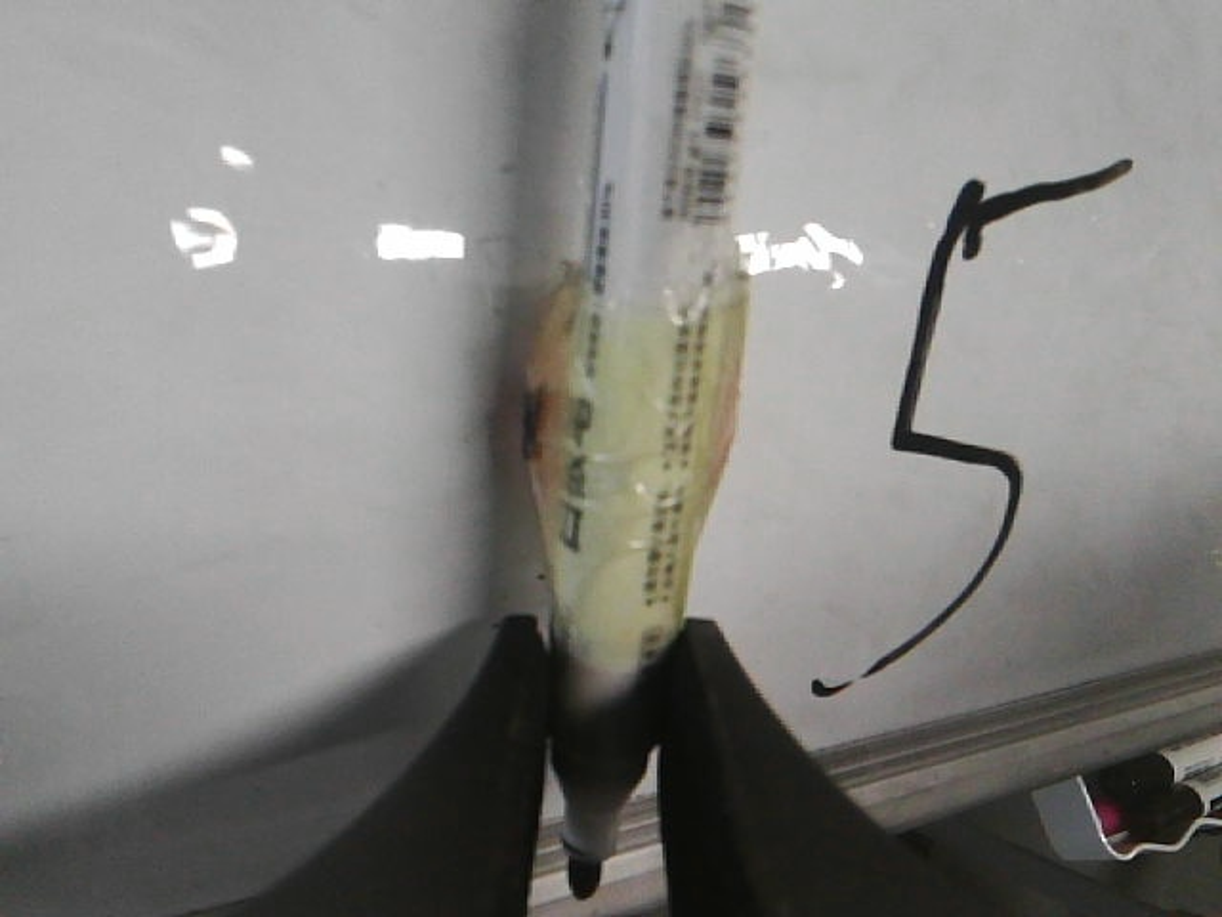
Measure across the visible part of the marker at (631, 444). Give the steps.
True span: about 2.2 cm
Edge pixels: (526, 433), (724, 455)
Apparent span = sqrt((724 - 526)^2 + (455 - 433)^2) = 199 px
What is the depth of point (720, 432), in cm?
10.6
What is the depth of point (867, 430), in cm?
15.5
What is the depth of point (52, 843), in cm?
11.7
